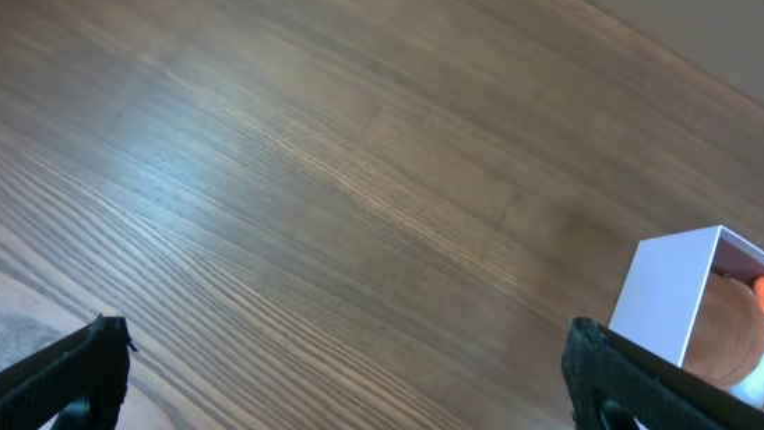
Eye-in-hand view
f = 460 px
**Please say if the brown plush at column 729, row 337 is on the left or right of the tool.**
Right

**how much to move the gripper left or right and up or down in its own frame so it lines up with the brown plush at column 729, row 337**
Right 12.4 inches; down 8.2 inches

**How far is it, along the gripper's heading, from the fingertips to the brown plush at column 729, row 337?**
8.1 inches

